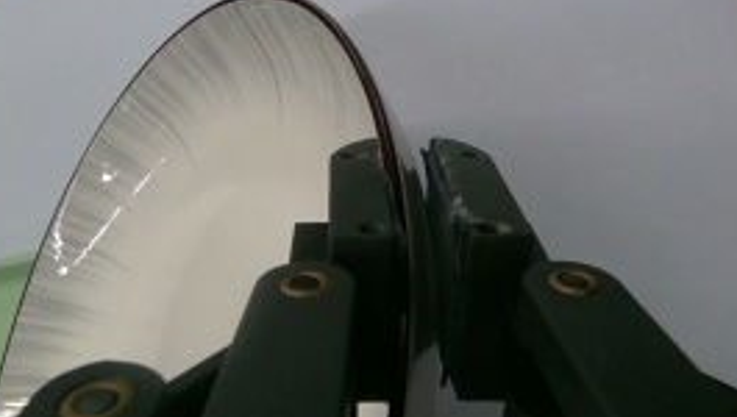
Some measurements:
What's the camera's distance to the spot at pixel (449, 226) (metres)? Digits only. 0.088
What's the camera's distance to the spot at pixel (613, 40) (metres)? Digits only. 0.156
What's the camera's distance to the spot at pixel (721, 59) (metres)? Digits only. 0.139
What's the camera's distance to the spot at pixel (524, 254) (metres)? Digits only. 0.080
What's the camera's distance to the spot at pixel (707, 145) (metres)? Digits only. 0.135
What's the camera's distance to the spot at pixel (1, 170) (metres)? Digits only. 0.333
